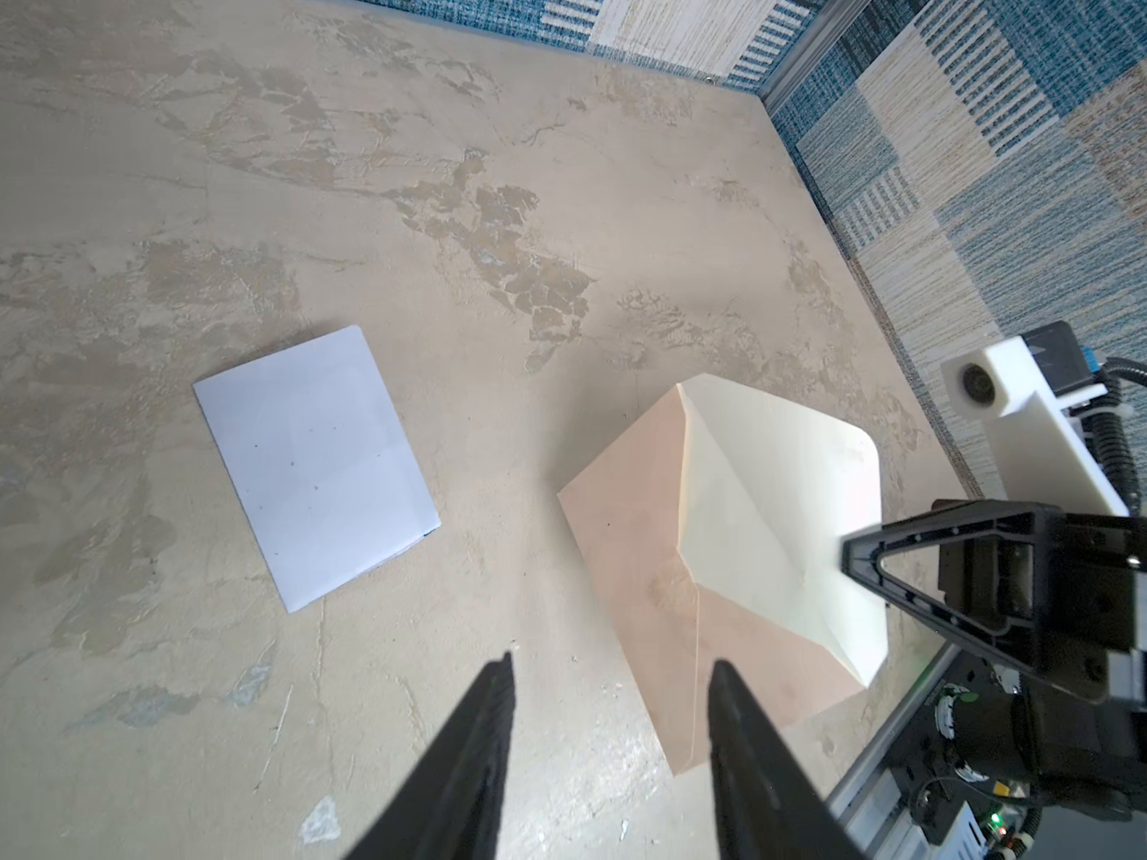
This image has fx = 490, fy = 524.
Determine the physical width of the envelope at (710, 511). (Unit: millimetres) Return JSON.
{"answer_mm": 154}
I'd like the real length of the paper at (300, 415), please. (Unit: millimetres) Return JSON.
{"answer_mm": 128}
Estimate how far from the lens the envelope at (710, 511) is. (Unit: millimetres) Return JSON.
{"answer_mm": 230}
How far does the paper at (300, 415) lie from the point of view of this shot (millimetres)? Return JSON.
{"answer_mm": 279}
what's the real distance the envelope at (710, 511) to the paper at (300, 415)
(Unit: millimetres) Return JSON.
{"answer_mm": 233}
